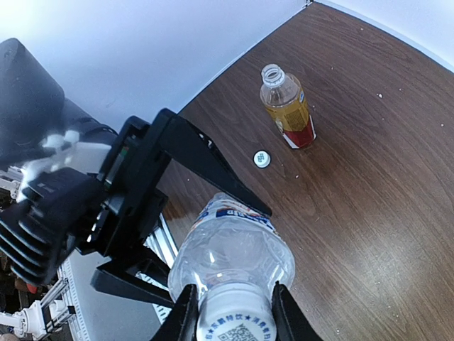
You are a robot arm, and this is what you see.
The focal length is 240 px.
distance between the amber bottle located at (289, 110) and the white-and-blue label located at (234, 213) ... 0.249 meters
